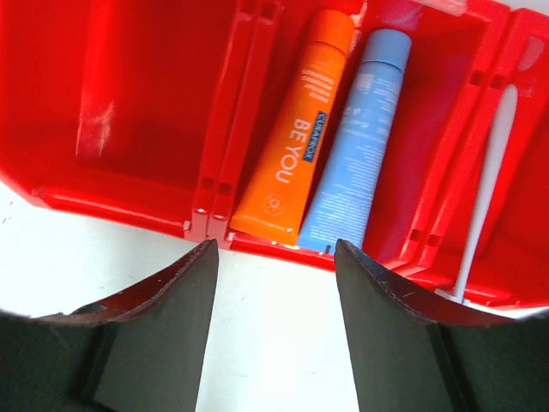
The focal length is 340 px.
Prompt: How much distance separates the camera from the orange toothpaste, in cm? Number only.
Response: 21.3

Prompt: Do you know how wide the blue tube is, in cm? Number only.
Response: 3.3

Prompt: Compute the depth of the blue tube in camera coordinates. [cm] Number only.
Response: 22.4

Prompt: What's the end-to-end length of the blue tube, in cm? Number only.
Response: 14.8

